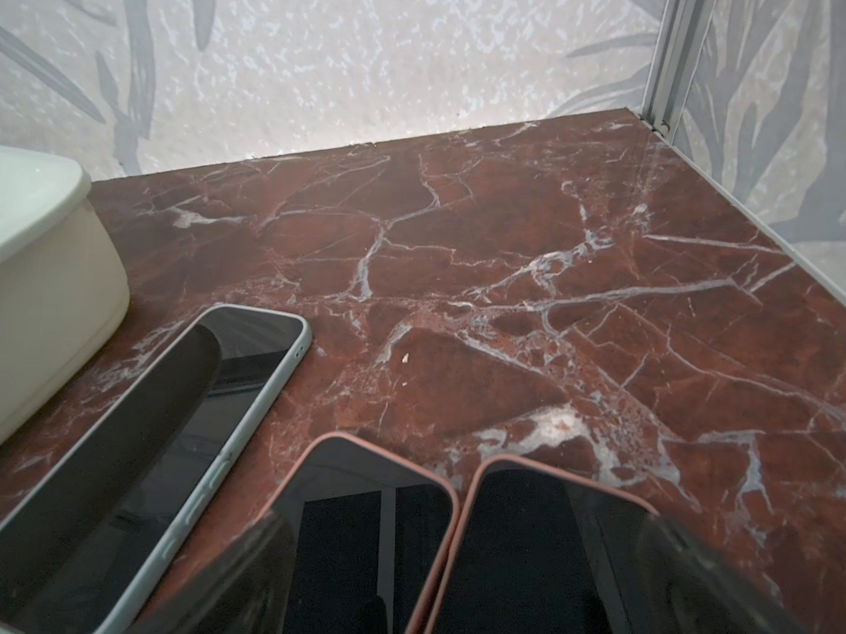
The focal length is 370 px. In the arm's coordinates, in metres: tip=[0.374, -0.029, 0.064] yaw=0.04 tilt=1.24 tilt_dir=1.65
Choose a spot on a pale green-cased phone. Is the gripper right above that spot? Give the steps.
Pale green-cased phone: at (126, 471)
Spot straight below the gripper: (481, 579)
Gap right in the image ≈ -0.161 m
Gap up in the image ≈ 0.038 m
Image right, in the arm's axes = (cos(yaw), sin(yaw)) = (cos(0.04), sin(0.04)) = (0.999, 0.040)
Image up, in the arm's axes = (-sin(yaw), cos(yaw)) = (-0.040, 0.999)
Move = gap right * image right + gap up * image up = -0.161 * (0.999, 0.040) + 0.038 * (-0.040, 0.999) = (-0.162, 0.032) m
Target = tip + move = (0.374, -0.029) + (-0.162, 0.032) = (0.212, 0.003) m
Distance to move = sqrt((-0.162)^2 + 0.032^2) = 0.165 m
Lined up (within 0.02 m)? 0.165 >= 0.02, so no
